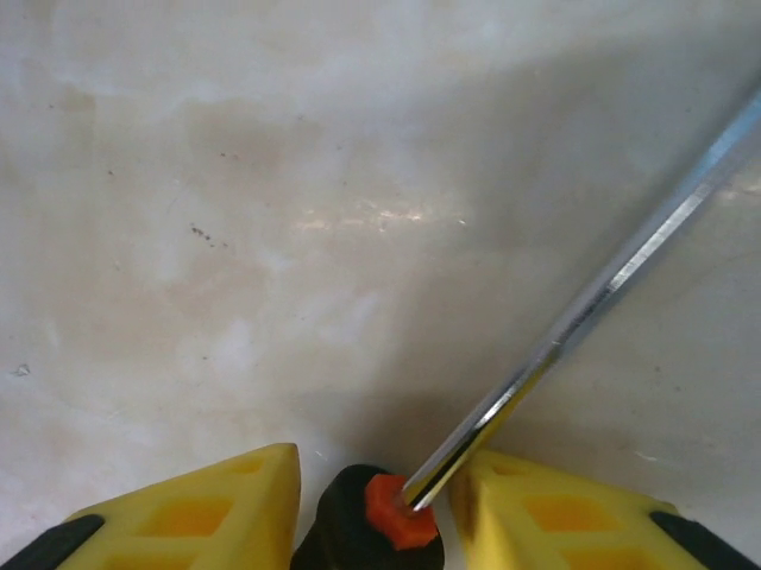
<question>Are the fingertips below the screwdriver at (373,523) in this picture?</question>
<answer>No.</answer>
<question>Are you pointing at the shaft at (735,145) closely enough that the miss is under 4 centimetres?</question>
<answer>No.</answer>
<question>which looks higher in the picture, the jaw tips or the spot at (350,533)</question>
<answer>The jaw tips.</answer>
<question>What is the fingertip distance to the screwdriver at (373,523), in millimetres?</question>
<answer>12</answer>
